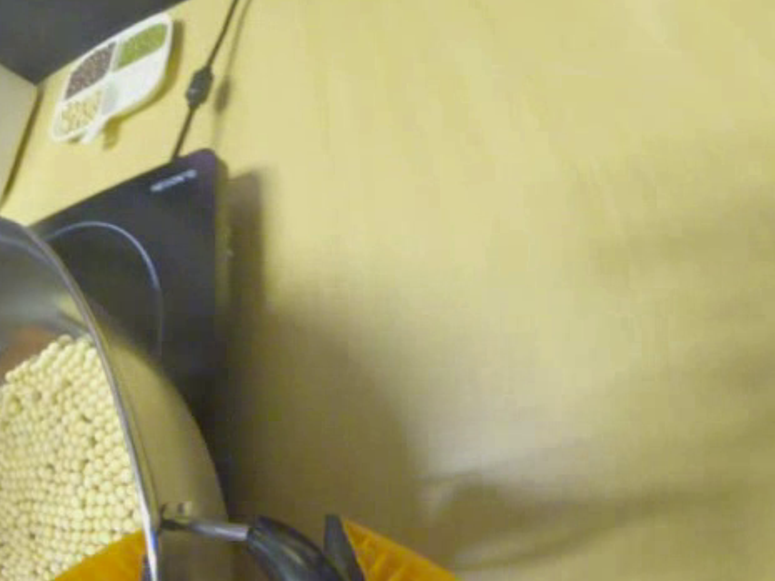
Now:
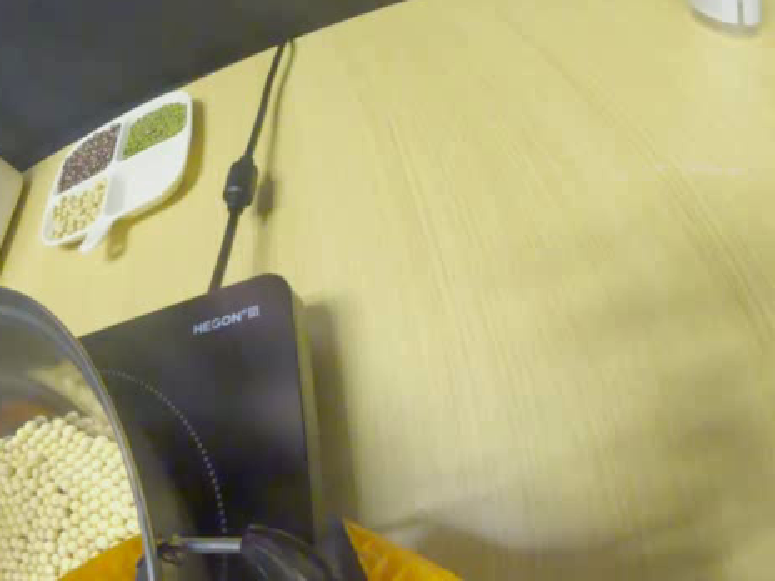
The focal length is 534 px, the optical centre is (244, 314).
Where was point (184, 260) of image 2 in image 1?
[159, 146]
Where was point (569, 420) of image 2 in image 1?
[411, 252]
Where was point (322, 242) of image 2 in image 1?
[256, 130]
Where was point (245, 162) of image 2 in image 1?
[205, 70]
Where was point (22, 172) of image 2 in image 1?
[36, 84]
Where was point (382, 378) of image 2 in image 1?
[285, 224]
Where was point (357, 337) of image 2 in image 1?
[272, 196]
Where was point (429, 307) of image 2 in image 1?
[323, 173]
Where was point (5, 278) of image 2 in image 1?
[22, 174]
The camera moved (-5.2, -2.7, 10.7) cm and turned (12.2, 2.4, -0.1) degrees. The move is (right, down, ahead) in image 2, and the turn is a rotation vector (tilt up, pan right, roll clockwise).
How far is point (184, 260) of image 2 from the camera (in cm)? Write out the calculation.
Match in image 1: (159, 146)
Lens distortion: too large to triangulate
Depth by eye ≈ 35.7 cm
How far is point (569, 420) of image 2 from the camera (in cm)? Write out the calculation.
Match in image 1: (411, 252)
Lens distortion: too large to triangulate
Depth by eye ≈ 18.8 cm
